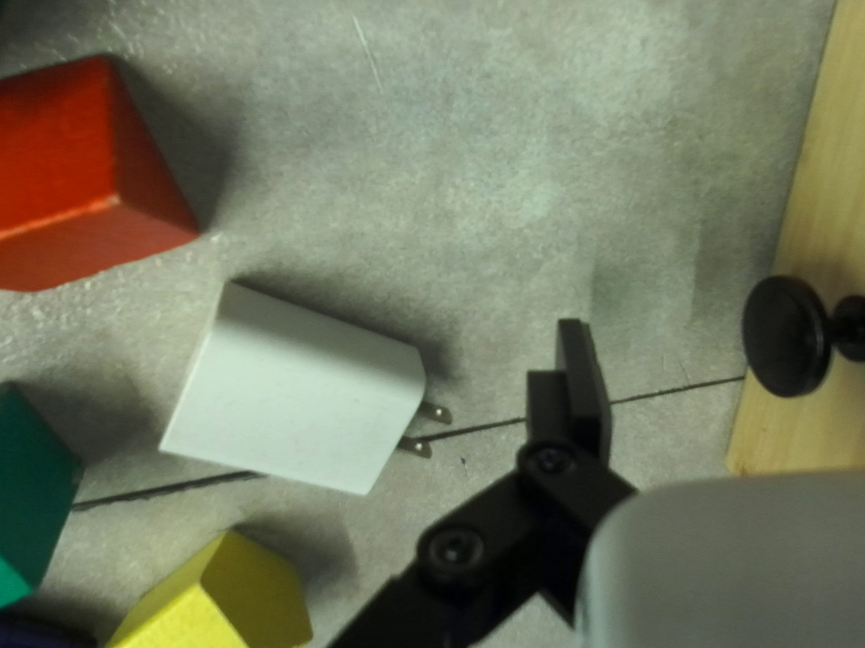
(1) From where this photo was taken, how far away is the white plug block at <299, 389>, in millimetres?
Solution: 150 millimetres
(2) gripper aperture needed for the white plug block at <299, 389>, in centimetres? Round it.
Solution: 5 centimetres
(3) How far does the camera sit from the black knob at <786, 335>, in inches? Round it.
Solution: 6 inches
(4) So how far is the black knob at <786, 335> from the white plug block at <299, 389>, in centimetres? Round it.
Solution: 12 centimetres
